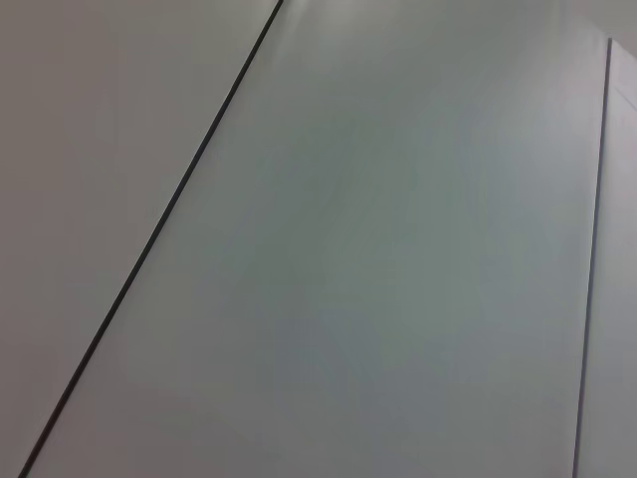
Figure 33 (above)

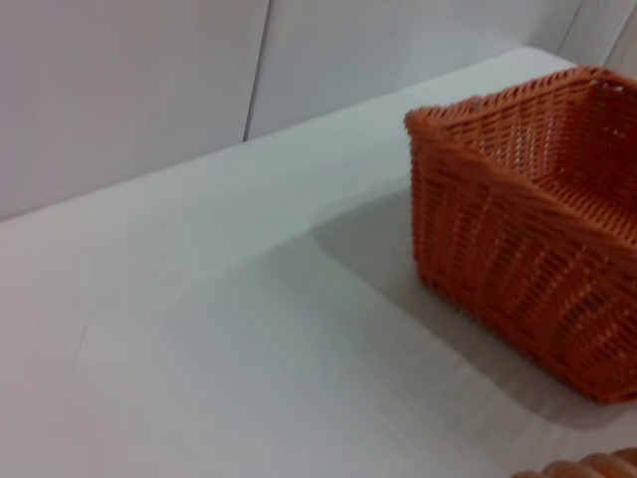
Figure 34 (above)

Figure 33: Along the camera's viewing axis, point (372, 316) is 45 cm out.
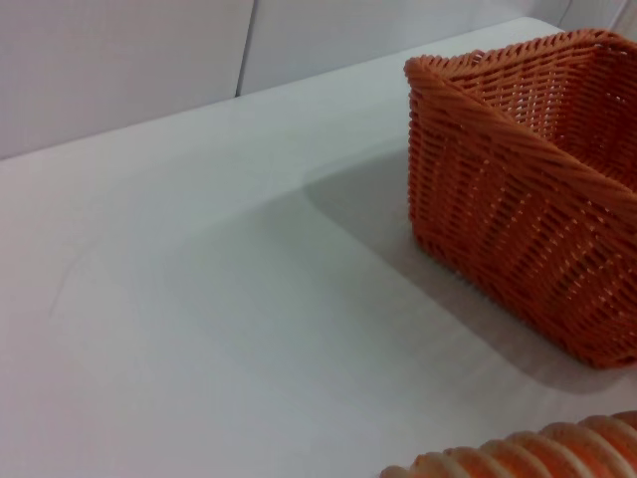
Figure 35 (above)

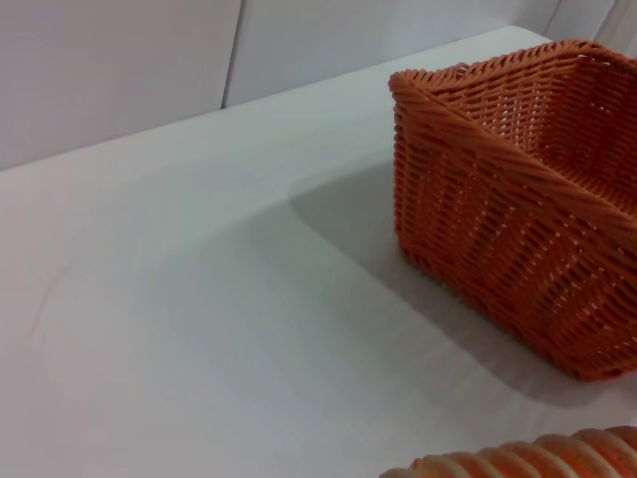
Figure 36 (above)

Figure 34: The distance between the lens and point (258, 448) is 29 cm.
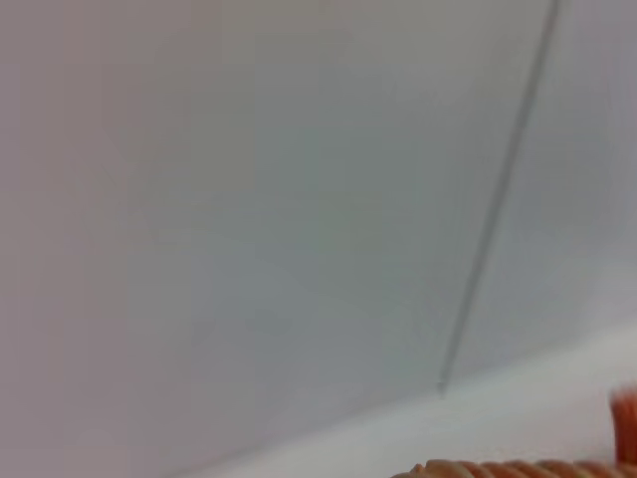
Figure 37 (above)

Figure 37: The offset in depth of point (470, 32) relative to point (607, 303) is -28 cm.
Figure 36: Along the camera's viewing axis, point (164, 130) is 45 cm out.
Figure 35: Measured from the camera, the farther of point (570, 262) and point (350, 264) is point (350, 264).
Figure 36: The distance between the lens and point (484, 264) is 34 cm.
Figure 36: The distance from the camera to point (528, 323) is 35 cm.
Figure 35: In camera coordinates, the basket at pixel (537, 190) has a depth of 30 cm.
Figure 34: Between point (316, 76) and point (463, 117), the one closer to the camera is point (463, 117).
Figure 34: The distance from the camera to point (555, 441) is 33 cm.
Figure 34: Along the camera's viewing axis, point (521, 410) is 34 cm out.
